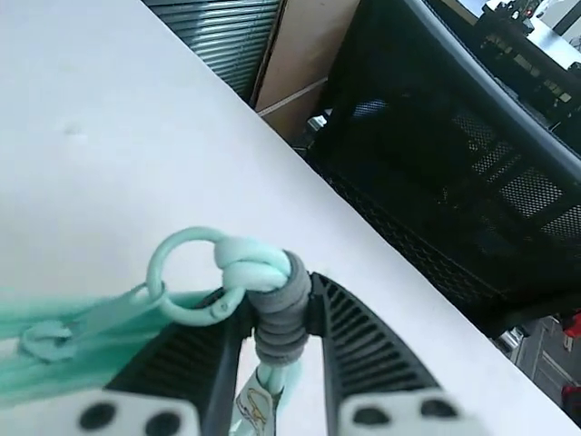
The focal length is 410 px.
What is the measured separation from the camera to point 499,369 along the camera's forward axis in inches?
16.73

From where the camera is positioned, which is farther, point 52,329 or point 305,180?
point 305,180

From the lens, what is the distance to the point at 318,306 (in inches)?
4.79

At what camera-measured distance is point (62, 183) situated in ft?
1.11

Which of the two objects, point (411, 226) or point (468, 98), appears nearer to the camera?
point (468, 98)

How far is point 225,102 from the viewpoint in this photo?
0.48 m

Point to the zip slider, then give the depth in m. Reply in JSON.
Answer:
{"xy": [50, 339], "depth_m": 0.121}

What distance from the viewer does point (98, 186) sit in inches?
13.87

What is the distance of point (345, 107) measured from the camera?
0.59 meters

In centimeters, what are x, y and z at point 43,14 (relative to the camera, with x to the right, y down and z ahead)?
(-27.8, -22.0, 44.1)

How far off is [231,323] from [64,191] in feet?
0.96

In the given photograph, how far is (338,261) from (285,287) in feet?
0.99

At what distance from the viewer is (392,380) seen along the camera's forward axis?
0.09 metres

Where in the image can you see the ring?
(159, 263)

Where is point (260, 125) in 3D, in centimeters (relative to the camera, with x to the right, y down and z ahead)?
(-4.8, -11.0, 48.6)

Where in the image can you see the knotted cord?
(273, 313)

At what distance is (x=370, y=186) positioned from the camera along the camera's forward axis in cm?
62.3

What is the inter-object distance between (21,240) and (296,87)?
3.988 ft

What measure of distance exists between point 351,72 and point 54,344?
0.50m

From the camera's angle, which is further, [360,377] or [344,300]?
[344,300]
